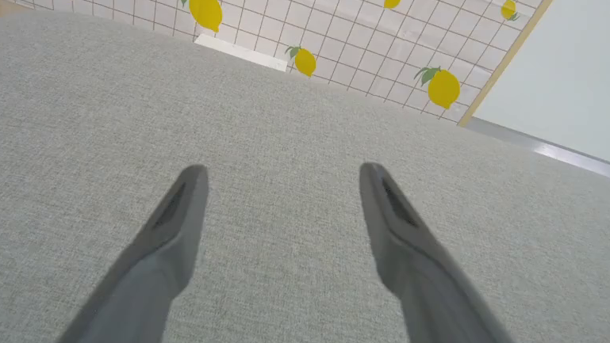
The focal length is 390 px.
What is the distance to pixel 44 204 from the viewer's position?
0.198 m

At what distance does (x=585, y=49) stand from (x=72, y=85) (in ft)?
4.003

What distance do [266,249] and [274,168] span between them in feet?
0.226

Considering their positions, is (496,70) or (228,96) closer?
(228,96)

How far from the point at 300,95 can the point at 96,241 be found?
239 mm

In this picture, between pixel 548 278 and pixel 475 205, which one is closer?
pixel 548 278

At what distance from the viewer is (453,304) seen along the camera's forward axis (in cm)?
6.9

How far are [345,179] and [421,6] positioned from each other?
0.675 meters

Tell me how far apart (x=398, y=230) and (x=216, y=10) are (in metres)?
0.874

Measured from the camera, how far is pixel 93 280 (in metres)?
0.178

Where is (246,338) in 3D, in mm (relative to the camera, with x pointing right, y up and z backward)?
(-28, -78, -184)

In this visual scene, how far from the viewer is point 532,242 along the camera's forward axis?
309 millimetres

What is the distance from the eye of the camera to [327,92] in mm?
411

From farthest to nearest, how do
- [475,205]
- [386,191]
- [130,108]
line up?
[475,205]
[130,108]
[386,191]

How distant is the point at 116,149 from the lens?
0.242 m

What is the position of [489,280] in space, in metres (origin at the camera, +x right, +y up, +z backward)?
(0.118, -0.070, -0.263)

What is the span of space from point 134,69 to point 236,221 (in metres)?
0.181

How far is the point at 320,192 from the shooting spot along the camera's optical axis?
10.66 inches

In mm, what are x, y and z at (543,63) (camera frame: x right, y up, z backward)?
(642, 293, -1082)

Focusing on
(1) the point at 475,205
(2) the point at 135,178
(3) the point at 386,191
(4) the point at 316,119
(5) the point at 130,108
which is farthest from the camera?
(4) the point at 316,119

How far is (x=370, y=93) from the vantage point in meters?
0.954

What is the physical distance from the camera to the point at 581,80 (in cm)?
110.8
